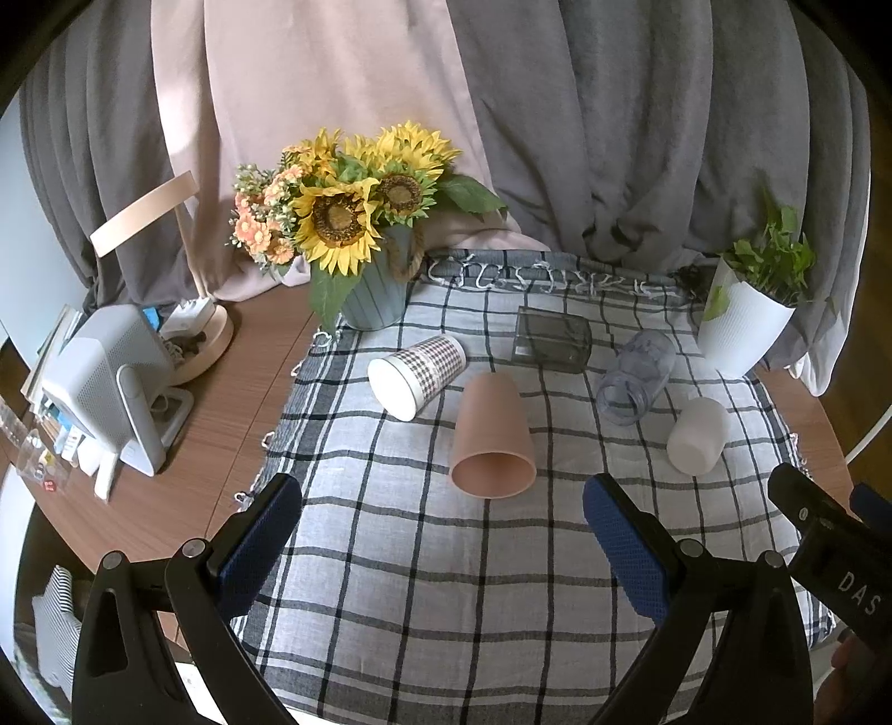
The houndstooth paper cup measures 2.3 inches across.
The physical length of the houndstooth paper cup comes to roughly 4.2 inches.
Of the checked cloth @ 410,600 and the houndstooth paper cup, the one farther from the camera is the houndstooth paper cup.
